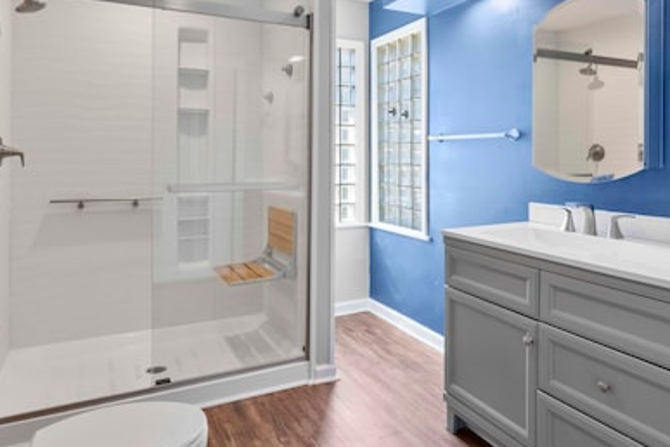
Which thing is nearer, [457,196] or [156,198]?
[156,198]

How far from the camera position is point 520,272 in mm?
1872

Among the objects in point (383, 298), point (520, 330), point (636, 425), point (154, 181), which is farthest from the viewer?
point (383, 298)

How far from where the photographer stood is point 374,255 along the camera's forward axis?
4032mm

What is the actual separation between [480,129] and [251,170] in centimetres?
132

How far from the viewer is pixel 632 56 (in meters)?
1.96

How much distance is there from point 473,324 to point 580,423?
1.80ft

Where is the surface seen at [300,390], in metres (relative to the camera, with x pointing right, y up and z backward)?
(-0.18, -0.86, -2.76)

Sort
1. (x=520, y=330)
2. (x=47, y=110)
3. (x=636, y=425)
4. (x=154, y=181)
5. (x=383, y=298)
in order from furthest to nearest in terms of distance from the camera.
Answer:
(x=383, y=298)
(x=47, y=110)
(x=154, y=181)
(x=520, y=330)
(x=636, y=425)

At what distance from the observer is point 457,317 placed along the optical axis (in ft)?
7.32

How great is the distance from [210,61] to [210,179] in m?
0.59

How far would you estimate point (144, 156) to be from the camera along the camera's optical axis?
316 centimetres

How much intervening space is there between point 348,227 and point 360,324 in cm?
74

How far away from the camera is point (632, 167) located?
2007mm

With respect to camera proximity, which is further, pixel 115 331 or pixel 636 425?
pixel 115 331

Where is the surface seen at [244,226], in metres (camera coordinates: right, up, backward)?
(-0.48, 0.00, -2.70)

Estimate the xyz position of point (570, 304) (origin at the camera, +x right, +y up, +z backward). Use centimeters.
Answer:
(78, -26, -169)

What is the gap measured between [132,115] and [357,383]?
2.08m

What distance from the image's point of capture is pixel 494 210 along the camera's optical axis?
9.24 feet

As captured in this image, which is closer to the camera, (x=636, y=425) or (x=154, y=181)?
(x=636, y=425)

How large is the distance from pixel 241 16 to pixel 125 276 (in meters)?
1.78

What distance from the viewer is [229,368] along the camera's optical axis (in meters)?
2.69

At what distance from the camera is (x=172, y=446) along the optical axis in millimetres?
1493
